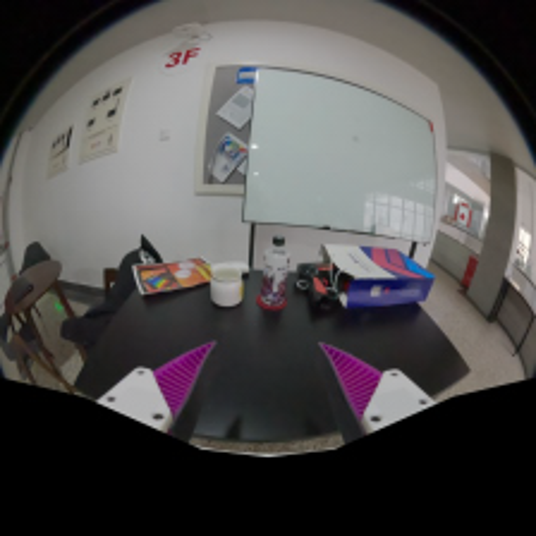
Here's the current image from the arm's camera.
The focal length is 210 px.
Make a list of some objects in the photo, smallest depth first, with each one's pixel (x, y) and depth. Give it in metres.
1. white jar: [226, 281]; 0.523 m
2. plastic drink bottle: [273, 285]; 0.547 m
3. blue cardboard box: [379, 276]; 0.585 m
4. colorful magazine: [159, 278]; 0.638 m
5. black and red object: [314, 278]; 0.652 m
6. whiteboard: [324, 151]; 0.893 m

